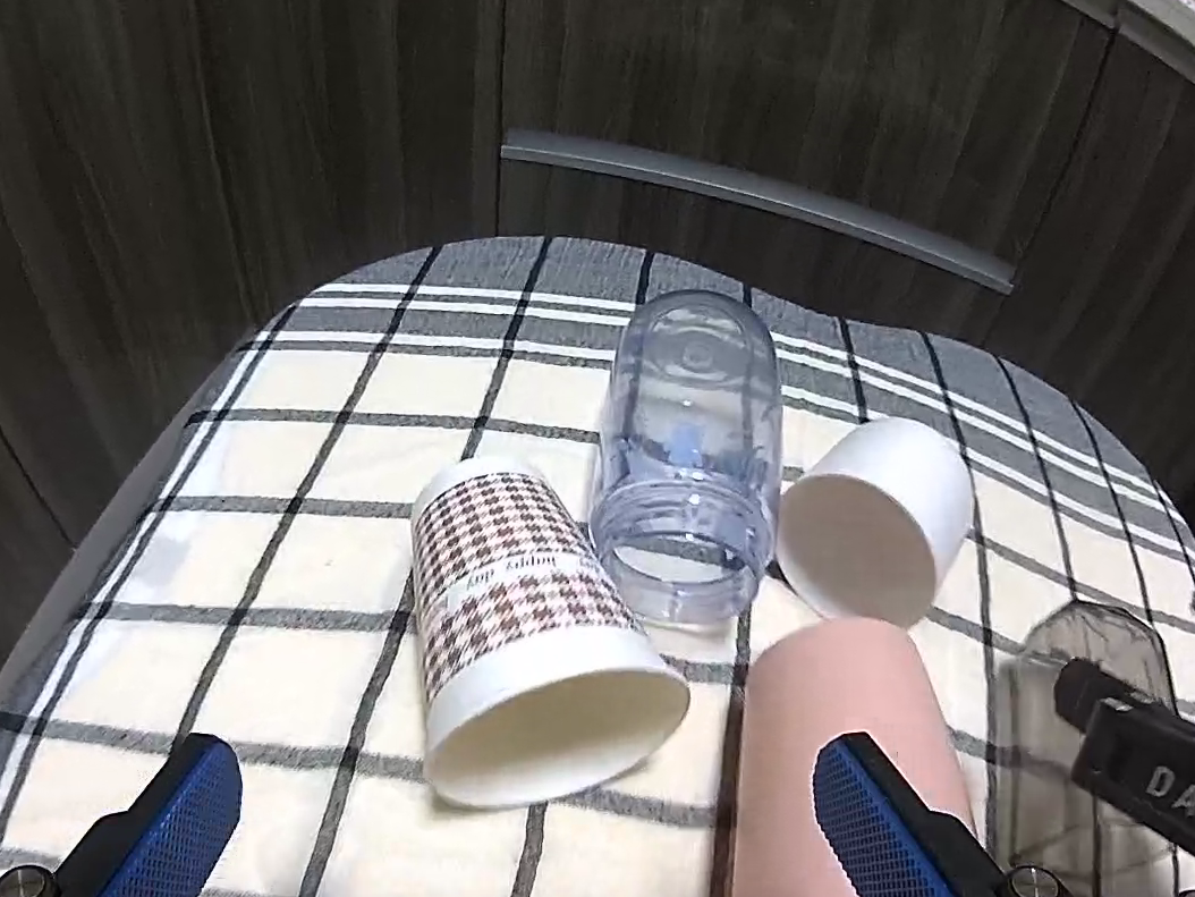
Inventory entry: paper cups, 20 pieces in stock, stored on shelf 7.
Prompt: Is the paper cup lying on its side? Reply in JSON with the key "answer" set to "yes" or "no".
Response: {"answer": "yes"}

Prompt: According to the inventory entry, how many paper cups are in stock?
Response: 20 pieces

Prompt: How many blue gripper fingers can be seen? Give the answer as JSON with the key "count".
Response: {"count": 2}

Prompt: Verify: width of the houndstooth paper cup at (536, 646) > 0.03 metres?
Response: yes

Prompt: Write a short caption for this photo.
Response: Cups and containers on checked cloth

